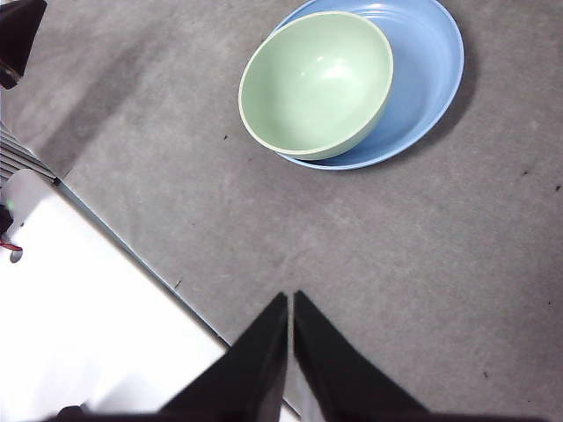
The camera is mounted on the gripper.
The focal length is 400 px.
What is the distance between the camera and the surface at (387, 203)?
33.5 centimeters.
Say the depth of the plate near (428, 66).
36.3 centimeters.
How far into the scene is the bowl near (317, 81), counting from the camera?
39.2 centimeters.
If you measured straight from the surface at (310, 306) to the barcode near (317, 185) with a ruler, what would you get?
Not in this picture.
